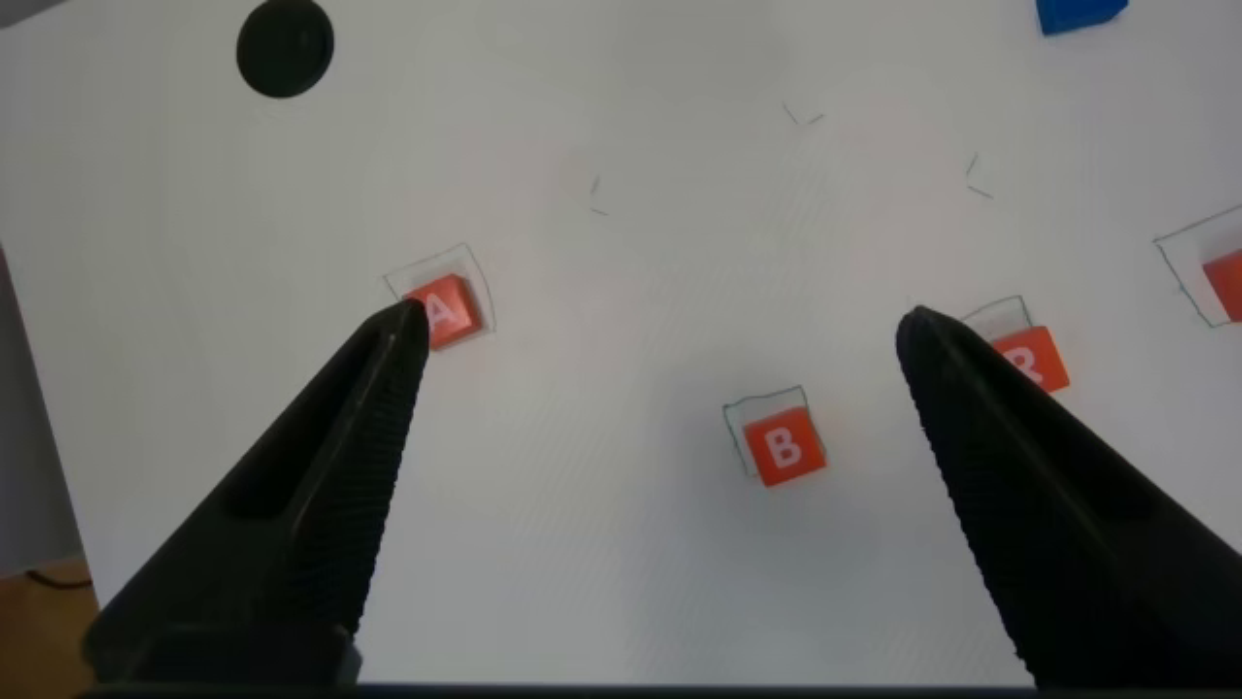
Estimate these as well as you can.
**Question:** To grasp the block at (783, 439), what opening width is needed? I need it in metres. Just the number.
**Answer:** 0.03

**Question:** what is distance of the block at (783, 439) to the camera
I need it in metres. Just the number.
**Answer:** 0.29

